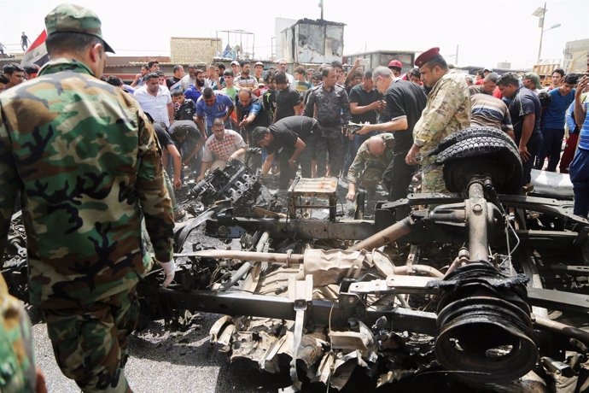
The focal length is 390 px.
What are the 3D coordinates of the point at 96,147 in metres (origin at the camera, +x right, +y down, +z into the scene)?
(-0.93, -0.23, 1.83)

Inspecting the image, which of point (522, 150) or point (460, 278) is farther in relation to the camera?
point (522, 150)

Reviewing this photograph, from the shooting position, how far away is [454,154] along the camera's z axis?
325cm

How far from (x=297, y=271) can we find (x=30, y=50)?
981cm

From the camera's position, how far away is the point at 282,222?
4117mm

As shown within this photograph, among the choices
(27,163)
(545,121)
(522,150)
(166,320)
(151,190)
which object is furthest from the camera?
(545,121)

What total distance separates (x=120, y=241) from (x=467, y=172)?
2.82 m

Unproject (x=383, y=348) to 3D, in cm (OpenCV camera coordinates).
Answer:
(58, 98, 254)

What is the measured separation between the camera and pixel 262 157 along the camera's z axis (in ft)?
28.6

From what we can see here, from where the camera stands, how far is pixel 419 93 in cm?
539

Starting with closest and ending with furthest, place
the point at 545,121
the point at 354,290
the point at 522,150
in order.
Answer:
the point at 354,290, the point at 522,150, the point at 545,121

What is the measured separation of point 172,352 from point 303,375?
3.68ft

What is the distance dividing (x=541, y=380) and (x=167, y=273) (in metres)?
2.33

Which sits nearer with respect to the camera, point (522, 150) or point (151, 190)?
point (151, 190)

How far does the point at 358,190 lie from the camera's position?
21.8 ft

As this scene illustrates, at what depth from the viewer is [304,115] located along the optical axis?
299 inches

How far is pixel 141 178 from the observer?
204 cm

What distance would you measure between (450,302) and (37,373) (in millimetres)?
1763

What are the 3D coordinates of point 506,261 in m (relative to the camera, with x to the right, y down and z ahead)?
(1.64, 0.50, 3.04)

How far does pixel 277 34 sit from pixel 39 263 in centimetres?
3046

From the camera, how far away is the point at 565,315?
2.90 metres

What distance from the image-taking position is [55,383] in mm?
2834
